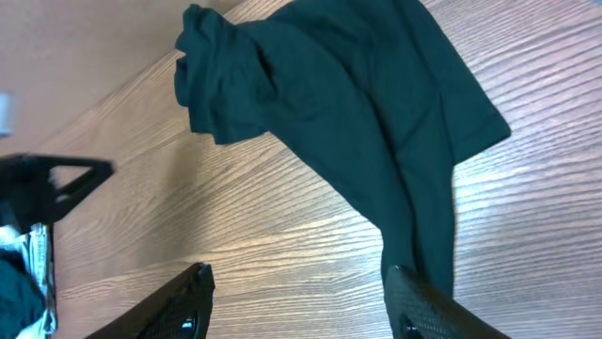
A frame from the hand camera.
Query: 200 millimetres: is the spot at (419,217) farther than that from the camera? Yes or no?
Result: yes
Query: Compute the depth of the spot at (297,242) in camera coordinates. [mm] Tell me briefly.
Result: It's 414 millimetres away.
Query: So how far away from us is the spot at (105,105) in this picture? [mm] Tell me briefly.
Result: I'd estimate 660 millimetres.
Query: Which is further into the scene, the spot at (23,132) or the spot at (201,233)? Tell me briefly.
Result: Probably the spot at (23,132).
